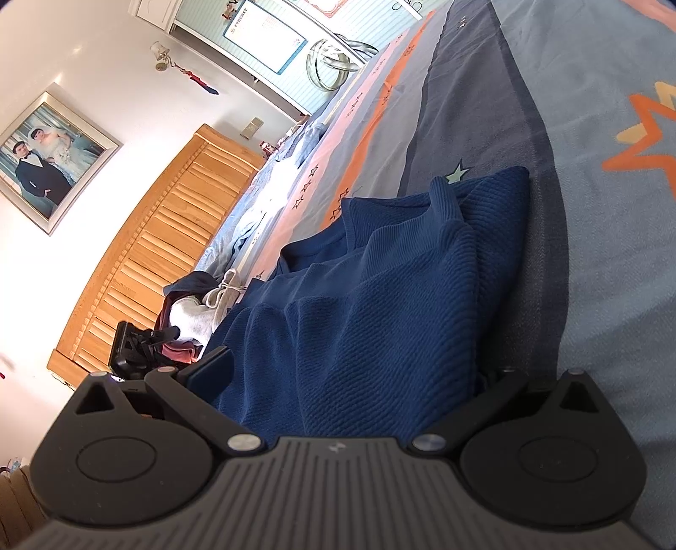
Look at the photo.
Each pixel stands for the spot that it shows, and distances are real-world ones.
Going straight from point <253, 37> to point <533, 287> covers 2.7 metres.
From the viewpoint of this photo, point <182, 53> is 1.9 metres away.
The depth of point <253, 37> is 1.9 metres.
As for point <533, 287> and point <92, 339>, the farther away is point <92, 339>.
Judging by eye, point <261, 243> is 0.7 metres from the camera.
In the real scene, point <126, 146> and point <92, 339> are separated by 1.2 metres, point to point.
